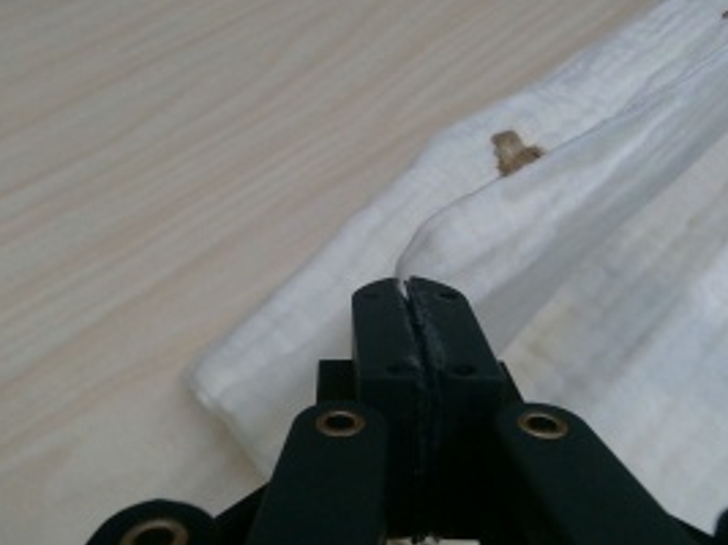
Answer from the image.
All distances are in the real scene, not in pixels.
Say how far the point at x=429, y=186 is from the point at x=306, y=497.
170 mm
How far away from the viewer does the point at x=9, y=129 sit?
250 mm
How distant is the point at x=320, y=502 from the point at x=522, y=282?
105 mm
